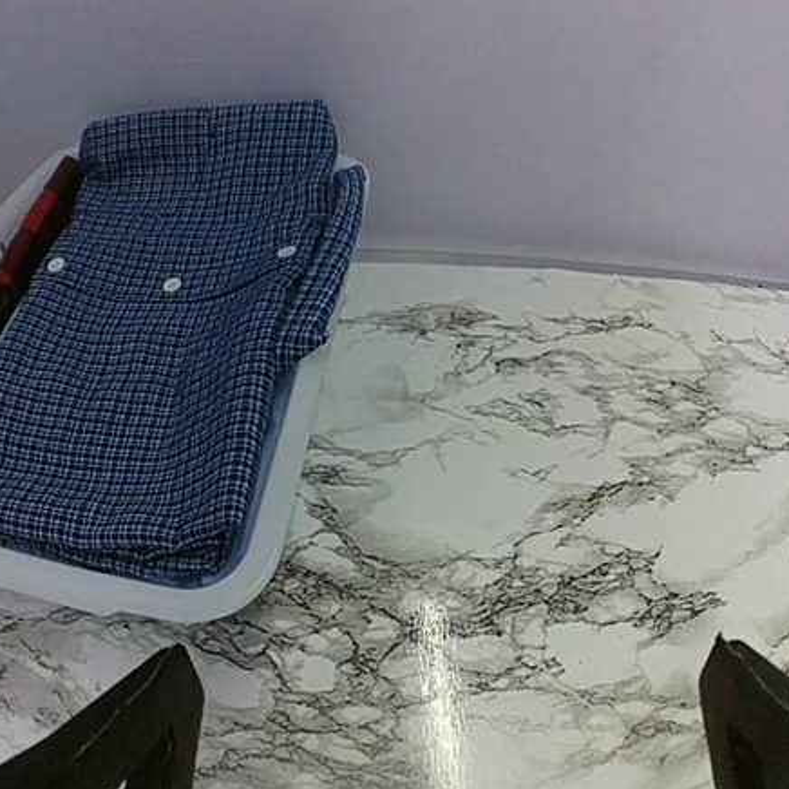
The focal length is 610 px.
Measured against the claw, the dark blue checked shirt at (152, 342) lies left.
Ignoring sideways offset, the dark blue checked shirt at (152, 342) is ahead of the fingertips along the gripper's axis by 26 cm.
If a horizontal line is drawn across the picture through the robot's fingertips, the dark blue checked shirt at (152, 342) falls above it.
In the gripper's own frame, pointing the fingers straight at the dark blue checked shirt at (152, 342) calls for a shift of 18 cm to the left and 4 cm down.
